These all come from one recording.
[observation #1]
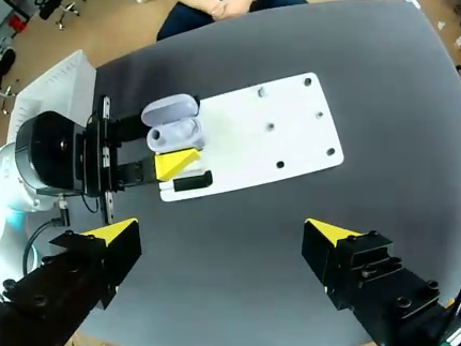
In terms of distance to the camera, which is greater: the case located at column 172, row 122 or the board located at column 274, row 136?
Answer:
The board, by depth.
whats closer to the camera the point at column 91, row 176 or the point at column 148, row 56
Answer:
The point at column 91, row 176 is closest.
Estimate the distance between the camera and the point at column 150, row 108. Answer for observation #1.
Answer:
Its depth is about 6.8 inches.
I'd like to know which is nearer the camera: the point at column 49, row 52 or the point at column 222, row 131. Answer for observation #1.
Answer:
the point at column 222, row 131
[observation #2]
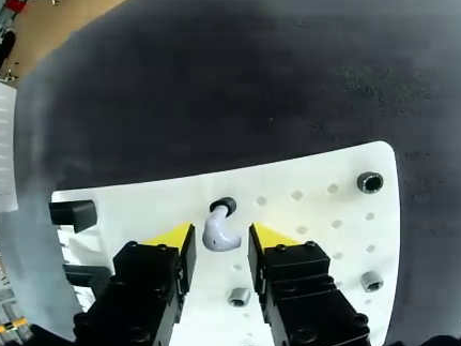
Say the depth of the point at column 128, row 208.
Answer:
Approximately 6.1 inches.
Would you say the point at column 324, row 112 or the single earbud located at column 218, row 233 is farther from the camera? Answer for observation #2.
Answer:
My answer is the point at column 324, row 112.
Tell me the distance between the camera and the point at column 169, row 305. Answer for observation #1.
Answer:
It's about 13.8 inches away.
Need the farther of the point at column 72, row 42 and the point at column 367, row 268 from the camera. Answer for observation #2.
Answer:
The point at column 72, row 42, I'd say.
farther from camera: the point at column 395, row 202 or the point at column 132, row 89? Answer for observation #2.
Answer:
That's the point at column 132, row 89.
